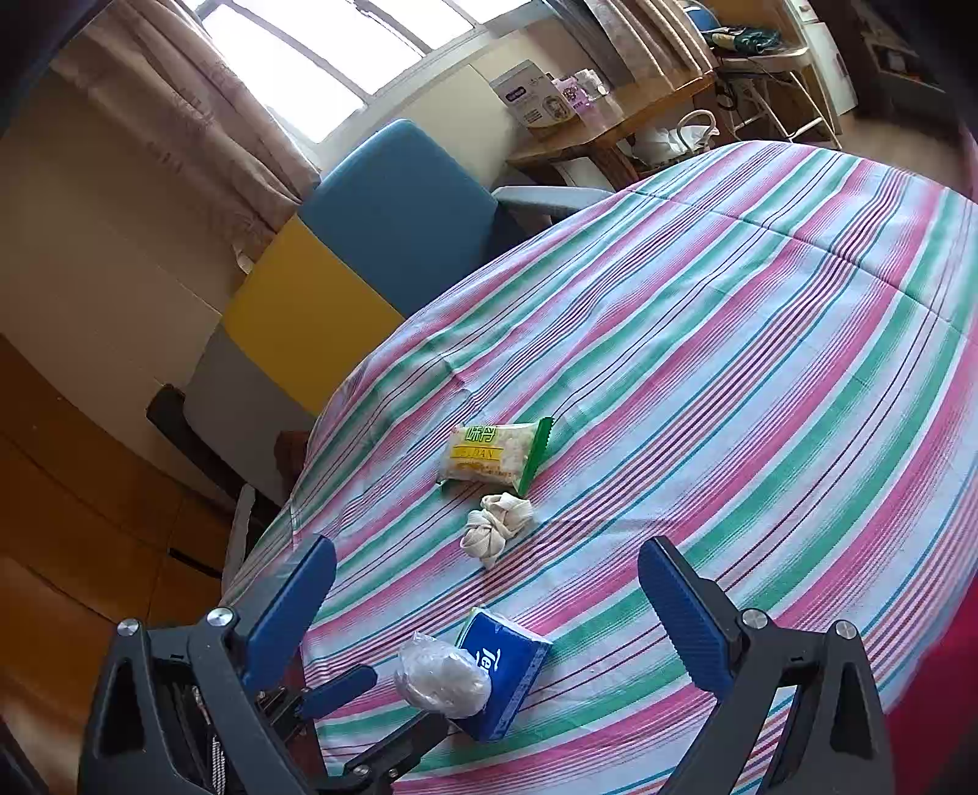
Direction in the image for moving the blue tissue pack to the striped cloth at pixel (749, 351)? Answer up or down. -> Up
To end up at the snack packet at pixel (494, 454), does the blue tissue pack have to move farther from the camera or closer to it? -> Farther
To get to the blue tissue pack, what vertical direction in the photo does the knotted white cloth at pixel (504, 514) need to move in? -> Down
Toward the striped cloth at pixel (749, 351): must the blue tissue pack shift left or right in the frame? -> Right
Across the image, toward the knotted white cloth at pixel (504, 514), which way does the striped cloth at pixel (749, 351) need to go? Left or right? -> Left
Which direction, right or left, gets the snack packet over to the striped cloth at pixel (749, 351)? -> Right
Tell me whether the snack packet needs to go down or up in the image to reach the blue tissue pack. -> Down
